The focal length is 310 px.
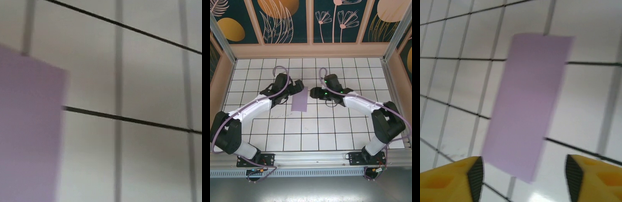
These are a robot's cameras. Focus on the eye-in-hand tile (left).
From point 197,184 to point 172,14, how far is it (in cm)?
19.7

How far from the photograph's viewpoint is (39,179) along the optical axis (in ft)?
0.787

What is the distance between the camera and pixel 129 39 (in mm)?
328

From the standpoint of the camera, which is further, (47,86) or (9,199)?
(47,86)

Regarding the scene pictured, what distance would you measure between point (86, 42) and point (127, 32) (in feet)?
0.186

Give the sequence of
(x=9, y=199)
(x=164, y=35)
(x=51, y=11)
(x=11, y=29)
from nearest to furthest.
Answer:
(x=9, y=199) < (x=11, y=29) < (x=51, y=11) < (x=164, y=35)

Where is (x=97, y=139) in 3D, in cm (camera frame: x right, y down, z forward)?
(-0.4, 3.5, 28.0)

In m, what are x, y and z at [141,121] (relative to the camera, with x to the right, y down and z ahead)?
(0.039, 0.021, 0.316)

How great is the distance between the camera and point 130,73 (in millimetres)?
320

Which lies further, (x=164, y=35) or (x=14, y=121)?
(x=164, y=35)

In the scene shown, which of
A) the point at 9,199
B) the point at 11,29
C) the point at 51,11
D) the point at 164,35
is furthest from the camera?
the point at 164,35

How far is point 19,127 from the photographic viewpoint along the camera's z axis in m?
0.238

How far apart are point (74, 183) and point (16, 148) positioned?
2.33 inches

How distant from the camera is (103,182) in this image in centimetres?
27.5

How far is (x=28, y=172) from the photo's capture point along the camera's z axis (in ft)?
0.773

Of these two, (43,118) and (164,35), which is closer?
(43,118)

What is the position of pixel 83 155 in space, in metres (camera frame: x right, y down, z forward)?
(-0.016, 0.047, 0.268)

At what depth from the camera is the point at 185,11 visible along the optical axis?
396mm

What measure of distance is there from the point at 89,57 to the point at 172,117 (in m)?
0.116

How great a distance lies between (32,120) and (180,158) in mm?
171

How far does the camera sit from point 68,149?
0.855ft

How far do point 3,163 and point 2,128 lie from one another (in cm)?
2.7

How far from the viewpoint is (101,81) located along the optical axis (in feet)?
0.968
